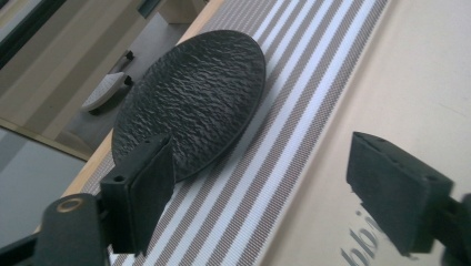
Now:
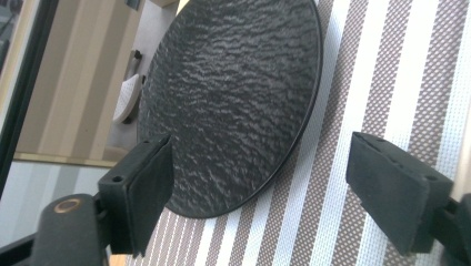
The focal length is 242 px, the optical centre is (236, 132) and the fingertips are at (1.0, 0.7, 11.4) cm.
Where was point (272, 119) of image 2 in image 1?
[219, 132]
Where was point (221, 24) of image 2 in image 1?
[209, 61]
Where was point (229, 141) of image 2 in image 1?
[186, 140]
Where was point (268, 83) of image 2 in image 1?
[225, 109]
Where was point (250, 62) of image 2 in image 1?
[219, 93]
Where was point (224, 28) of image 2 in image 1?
[210, 64]
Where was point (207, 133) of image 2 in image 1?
[172, 131]
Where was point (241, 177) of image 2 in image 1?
[186, 164]
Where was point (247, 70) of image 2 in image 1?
[215, 97]
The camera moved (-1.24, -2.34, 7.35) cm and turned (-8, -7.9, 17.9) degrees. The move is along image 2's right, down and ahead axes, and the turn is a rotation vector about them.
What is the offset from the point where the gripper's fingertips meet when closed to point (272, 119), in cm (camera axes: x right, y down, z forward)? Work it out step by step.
In image 1: (219, 132)
Lens distortion: small
Without the rotation = (219, 132) rotated by (8, 7.9, -17.9) degrees = (247, 99)
Parallax in x = 247 − 272 = -25 px
Pixels from centre = 247 − 236 = 11 px
Depth = (focal length × move right − pixels from centre × move ahead) ÷ parallax = (242 × (-1.24) − 11 × 7.35) ÷ (-25) = (-300.08 − 80.85) ÷ (-25) = -380.93 ÷ (-25) = 15.2 cm
Right of the camera = (x − centre x) × depth ÷ focal length = (272 − 236) × 15.2 ÷ 242 = 2.3 cm
Down from the camera = (y − centre y) × depth ÷ focal length = (119 − 132) × 15.2 ÷ 242 = -0.8 cm
From the fingertips = (right, down, depth) − fingertips = (2.3, -0.8, 15.2) − (1.0, 0.7, 11.4) = (1.3, -1.5, 3.8) cm
Between the fingers? no
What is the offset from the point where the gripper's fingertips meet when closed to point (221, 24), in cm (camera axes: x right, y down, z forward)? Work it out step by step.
In image 1: (209, 61)
Lens distortion: small
Without the rotation = (209, 61) rotated by (8, 7.9, -17.9) degrees = (215, 31)
Parallax in y = 31 − 24 = 7 px, too small to triangulate
Depth by eye ≈ 21.6 cm
Right of the camera = (x − centre x) × depth ÷ focal length = (221 − 236) × 21.6 ÷ 242 = -1.3 cm
Down from the camera = (y − centre y) × depth ÷ focal length = (24 − 132) × 21.6 ÷ 242 = -9.6 cm
From the fingertips = (right, down, depth) − fingertips = (-1.3, -9.6, 21.6) − (1.0, 0.7, 11.4) = (-2.3, -10.3, 10.2) cm
Between the fingers? no
